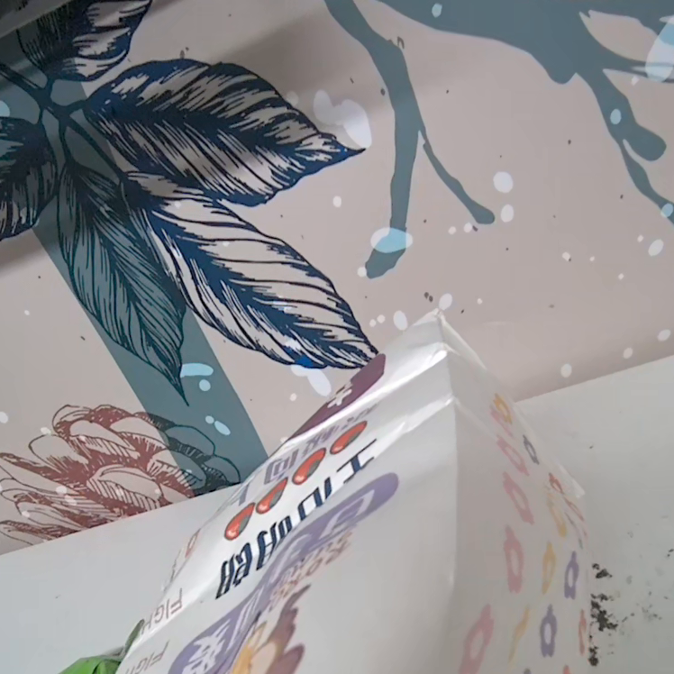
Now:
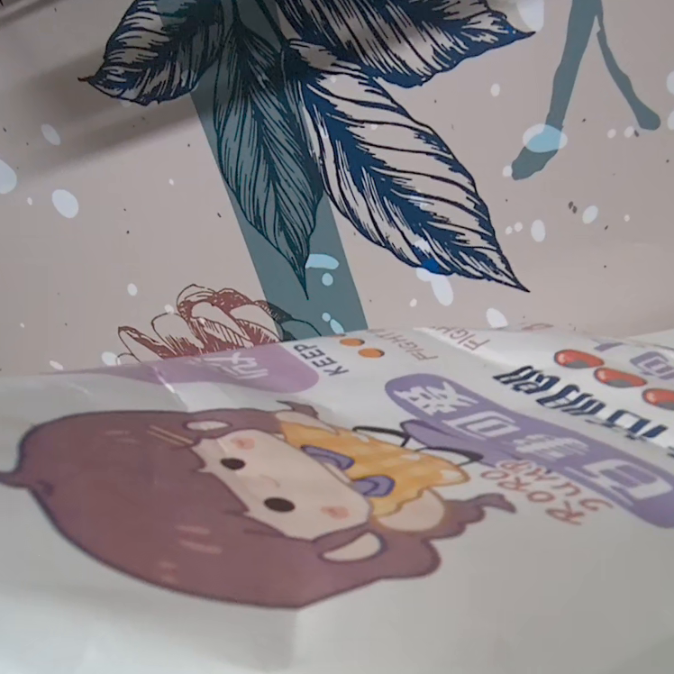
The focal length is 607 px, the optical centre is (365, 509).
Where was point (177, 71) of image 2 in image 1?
[15, 210]
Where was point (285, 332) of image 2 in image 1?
[170, 439]
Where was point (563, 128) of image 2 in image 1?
[407, 229]
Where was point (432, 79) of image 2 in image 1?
[274, 197]
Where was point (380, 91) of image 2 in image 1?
[226, 211]
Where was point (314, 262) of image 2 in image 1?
[189, 371]
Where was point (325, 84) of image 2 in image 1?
[170, 209]
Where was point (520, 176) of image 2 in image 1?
[374, 274]
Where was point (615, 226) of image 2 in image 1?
[471, 309]
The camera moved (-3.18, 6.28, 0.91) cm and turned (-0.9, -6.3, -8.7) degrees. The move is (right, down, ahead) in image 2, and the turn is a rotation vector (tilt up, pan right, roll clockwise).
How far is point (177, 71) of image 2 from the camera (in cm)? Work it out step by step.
Match in image 1: (15, 210)
Lens distortion: small, but non-square pixels can throw off triangulation
Estimated depth ≈ 45.8 cm
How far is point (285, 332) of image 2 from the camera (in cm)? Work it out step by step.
Match in image 1: (170, 439)
Lens distortion: small, but non-square pixels can throw off triangulation
Estimated depth ≈ 57.2 cm
